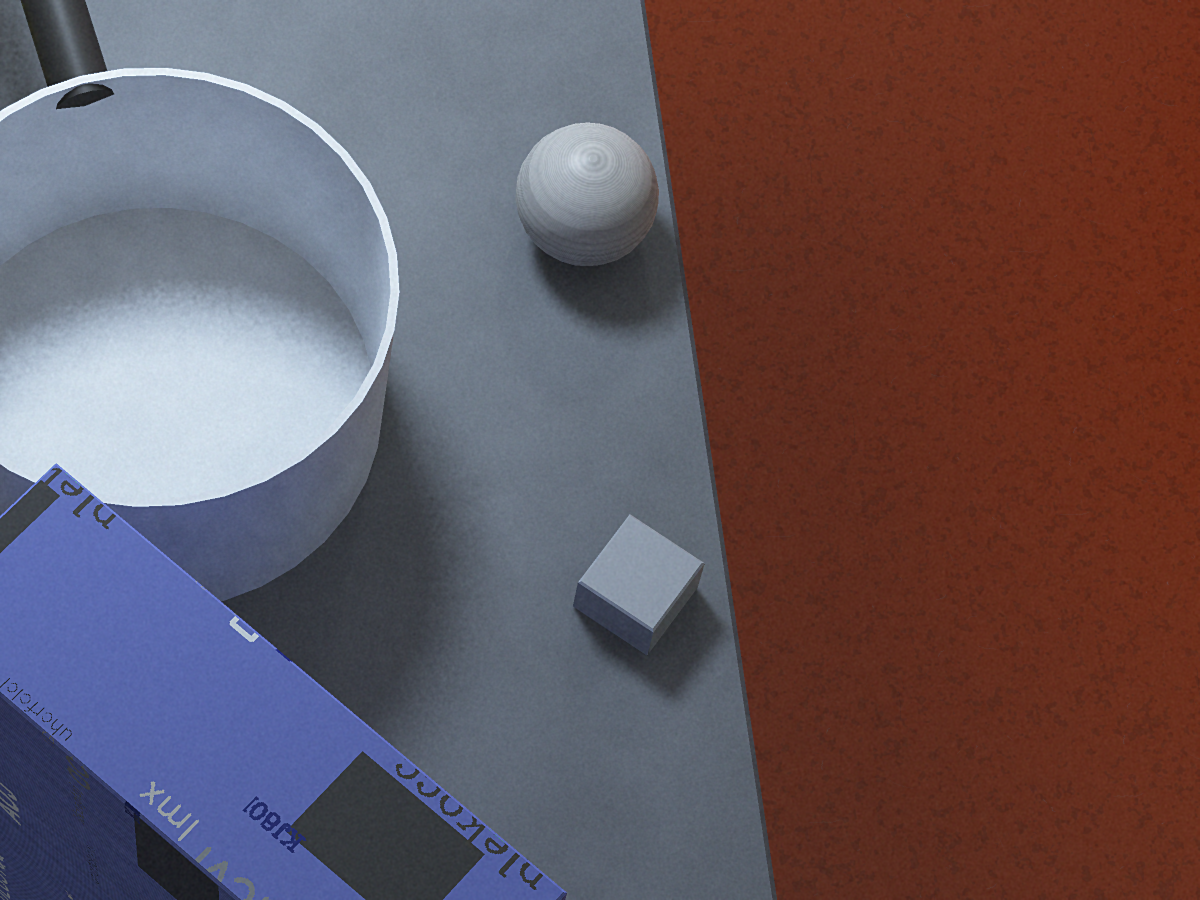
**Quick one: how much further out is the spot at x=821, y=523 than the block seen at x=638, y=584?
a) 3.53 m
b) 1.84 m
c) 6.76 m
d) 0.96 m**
d

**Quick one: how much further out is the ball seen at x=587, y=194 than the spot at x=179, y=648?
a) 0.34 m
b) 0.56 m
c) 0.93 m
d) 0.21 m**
a

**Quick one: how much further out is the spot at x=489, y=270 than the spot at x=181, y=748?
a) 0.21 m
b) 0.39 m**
b

